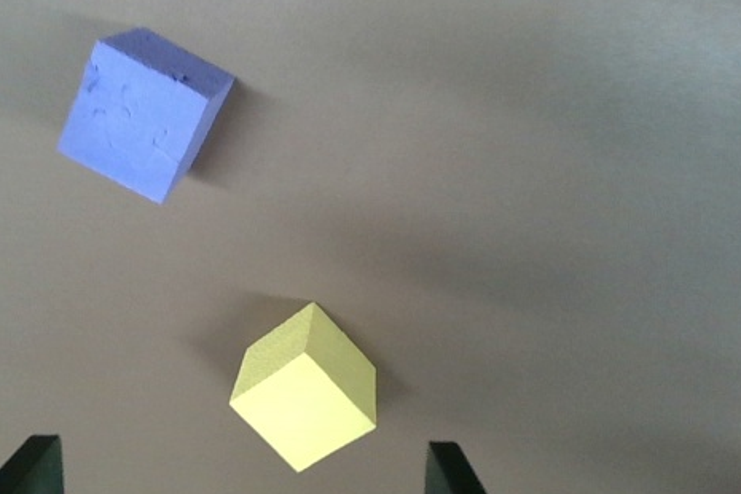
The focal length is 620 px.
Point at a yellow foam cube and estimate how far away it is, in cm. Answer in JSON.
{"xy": [305, 383], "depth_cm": 34.6}
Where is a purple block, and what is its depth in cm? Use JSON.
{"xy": [148, 98], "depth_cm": 29.1}
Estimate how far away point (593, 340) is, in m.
0.380
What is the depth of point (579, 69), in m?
0.319
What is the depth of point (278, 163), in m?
0.358
